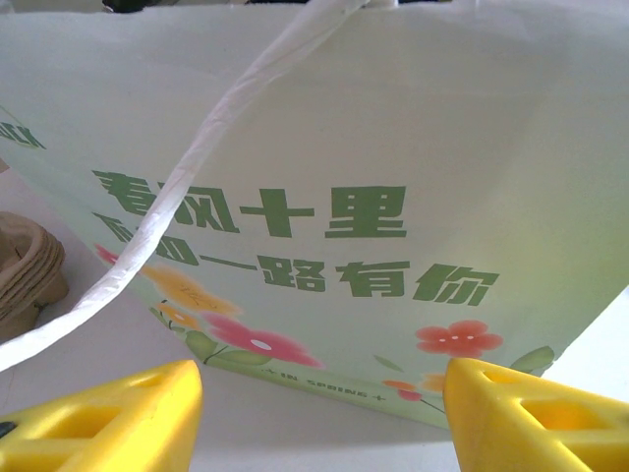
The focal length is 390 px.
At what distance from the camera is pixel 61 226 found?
426 mm

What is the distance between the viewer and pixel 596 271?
0.301 feet

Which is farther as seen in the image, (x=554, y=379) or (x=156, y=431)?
(x=554, y=379)

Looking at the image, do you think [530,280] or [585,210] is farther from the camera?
[530,280]

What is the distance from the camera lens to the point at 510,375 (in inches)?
3.14

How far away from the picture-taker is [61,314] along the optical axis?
35.0cm

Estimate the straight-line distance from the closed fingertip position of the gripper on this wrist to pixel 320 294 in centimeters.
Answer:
4.0

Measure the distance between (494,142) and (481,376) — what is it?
0.05m

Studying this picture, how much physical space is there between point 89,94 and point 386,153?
0.07m

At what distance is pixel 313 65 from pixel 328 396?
246 mm

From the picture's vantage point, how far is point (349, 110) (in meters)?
0.07

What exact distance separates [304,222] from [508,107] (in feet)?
0.18

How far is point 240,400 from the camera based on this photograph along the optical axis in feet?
0.91

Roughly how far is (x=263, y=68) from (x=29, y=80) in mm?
61

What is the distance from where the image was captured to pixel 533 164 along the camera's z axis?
0.231 ft

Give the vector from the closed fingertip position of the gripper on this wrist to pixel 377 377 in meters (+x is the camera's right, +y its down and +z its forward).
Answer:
(0.030, 0.036, 0.099)

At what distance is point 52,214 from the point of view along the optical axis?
442 millimetres

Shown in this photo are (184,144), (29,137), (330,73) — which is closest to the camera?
(330,73)

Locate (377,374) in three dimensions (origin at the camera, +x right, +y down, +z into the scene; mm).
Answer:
(31, 68, 189)

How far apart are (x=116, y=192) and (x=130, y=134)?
3.5cm

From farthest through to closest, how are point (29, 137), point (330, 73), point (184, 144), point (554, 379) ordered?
point (554, 379) → point (29, 137) → point (184, 144) → point (330, 73)

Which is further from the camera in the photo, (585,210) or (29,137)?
(29,137)

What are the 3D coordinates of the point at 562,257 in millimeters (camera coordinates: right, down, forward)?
(58, 5, 90)

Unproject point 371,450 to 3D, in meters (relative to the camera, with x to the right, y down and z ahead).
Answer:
(0.036, 0.139, 0.248)

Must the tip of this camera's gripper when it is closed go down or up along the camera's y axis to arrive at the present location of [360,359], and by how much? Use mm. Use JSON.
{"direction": "down", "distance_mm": 22}

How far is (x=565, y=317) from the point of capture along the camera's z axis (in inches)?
4.36

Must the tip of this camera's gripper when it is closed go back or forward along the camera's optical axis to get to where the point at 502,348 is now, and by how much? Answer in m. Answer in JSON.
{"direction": "forward", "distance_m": 0.040}
